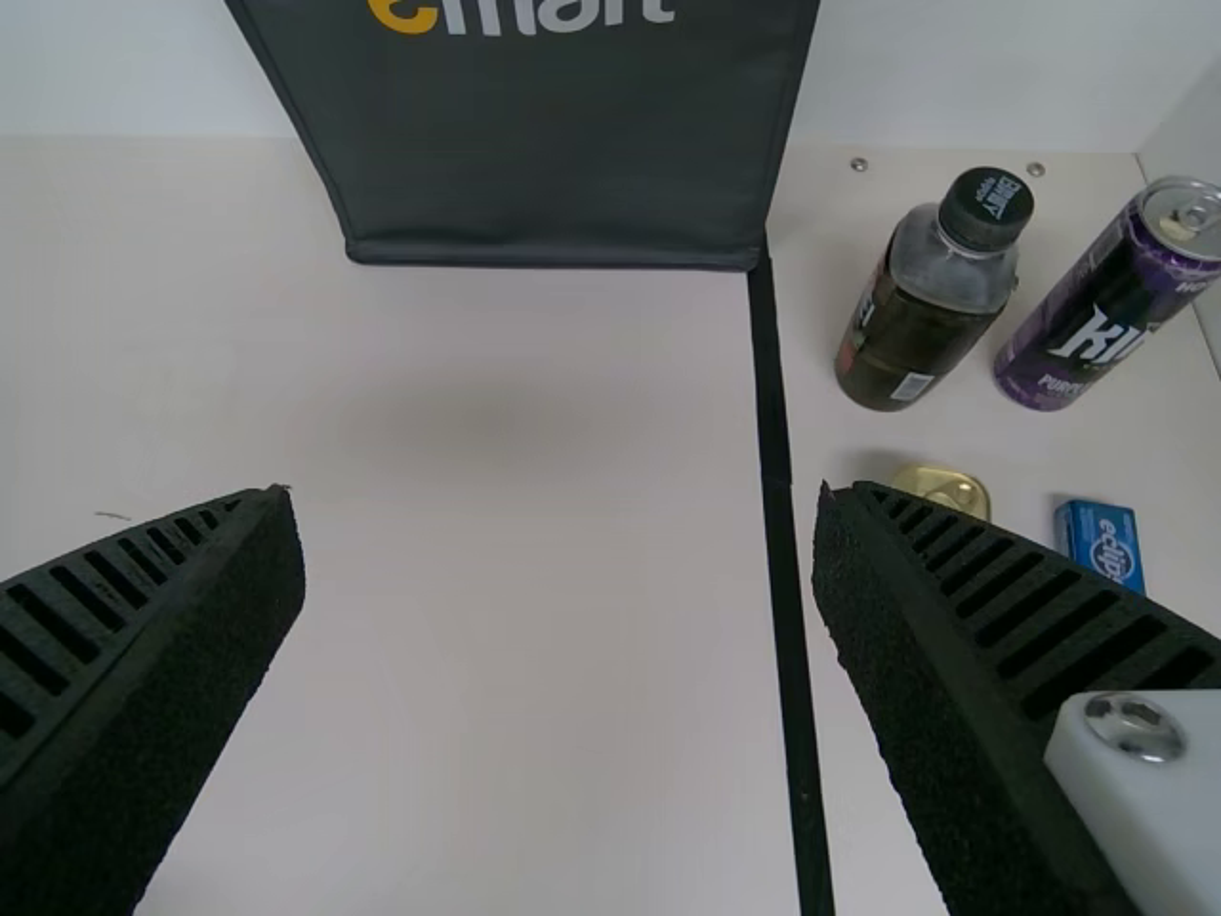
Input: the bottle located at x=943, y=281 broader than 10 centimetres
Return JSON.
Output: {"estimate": false}
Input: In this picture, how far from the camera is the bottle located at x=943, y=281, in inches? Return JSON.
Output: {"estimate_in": 15.2}
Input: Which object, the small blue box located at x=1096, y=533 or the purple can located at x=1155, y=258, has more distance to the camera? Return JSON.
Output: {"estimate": "small blue box"}
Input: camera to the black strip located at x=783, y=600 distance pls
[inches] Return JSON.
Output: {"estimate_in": 17.5}
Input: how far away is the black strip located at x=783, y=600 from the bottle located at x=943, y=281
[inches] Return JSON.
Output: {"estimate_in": 7.8}
